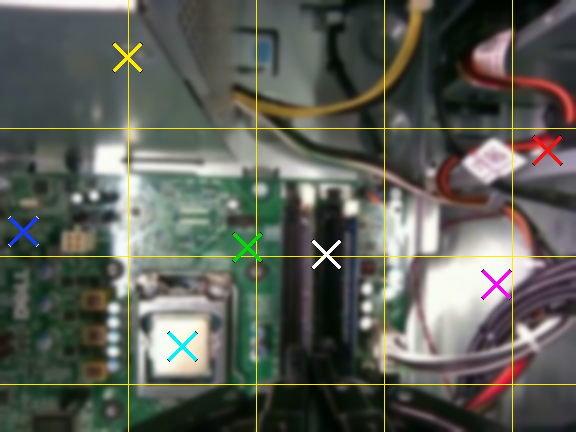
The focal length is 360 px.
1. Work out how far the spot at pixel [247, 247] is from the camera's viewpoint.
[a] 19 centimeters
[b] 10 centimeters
[a] 19 centimeters
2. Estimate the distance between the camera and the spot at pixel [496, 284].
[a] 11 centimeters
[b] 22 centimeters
[b] 22 centimeters
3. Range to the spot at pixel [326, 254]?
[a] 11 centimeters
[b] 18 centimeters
[b] 18 centimeters
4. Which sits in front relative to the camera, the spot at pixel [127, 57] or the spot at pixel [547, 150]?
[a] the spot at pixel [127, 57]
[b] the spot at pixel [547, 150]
[a] the spot at pixel [127, 57]
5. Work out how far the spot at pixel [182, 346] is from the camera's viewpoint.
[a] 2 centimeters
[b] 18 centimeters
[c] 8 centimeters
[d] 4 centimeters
[b] 18 centimeters
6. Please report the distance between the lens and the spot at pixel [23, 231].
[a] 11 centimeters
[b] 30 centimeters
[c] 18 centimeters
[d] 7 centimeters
[c] 18 centimeters
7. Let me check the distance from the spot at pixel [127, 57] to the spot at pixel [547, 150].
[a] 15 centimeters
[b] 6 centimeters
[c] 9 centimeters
[a] 15 centimeters
